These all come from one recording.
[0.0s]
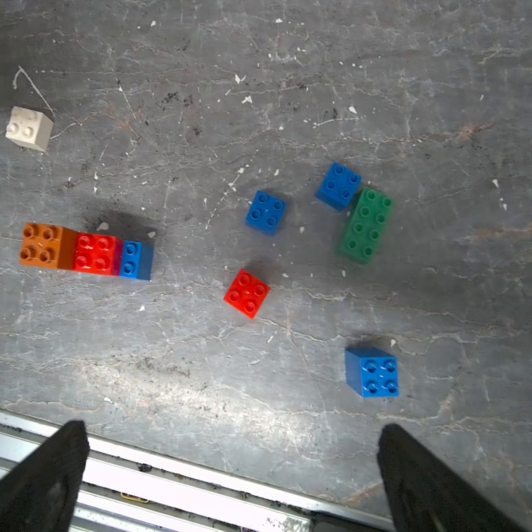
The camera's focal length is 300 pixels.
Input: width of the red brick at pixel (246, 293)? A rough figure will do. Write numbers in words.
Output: three centimetres
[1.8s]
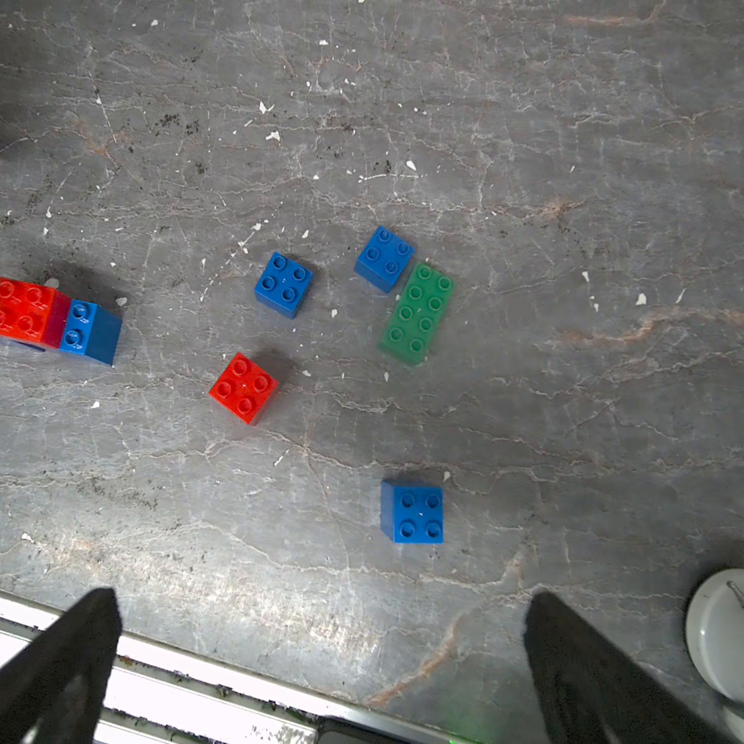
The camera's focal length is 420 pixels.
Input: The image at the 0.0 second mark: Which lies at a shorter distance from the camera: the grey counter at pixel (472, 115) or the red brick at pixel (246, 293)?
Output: the red brick
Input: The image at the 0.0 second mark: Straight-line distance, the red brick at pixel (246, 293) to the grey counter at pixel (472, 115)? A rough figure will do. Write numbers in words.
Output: thirty centimetres
